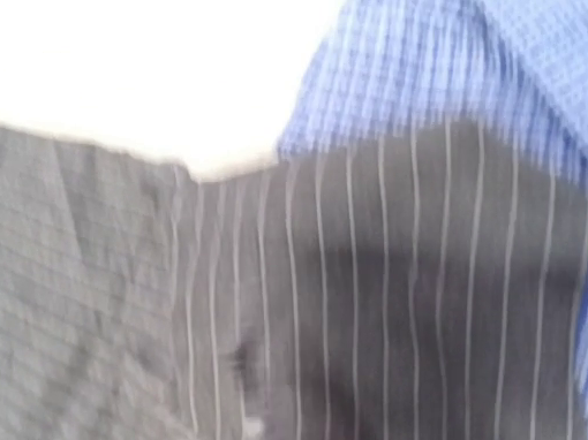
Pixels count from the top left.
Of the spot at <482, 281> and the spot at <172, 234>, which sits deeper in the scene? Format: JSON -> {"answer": "spot at <172, 234>"}
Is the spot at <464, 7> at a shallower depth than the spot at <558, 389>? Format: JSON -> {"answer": false}
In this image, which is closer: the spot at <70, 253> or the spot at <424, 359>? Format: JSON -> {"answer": "spot at <424, 359>"}
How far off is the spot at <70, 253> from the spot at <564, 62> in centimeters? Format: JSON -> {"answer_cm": 27.8}
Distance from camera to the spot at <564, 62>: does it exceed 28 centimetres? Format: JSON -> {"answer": false}
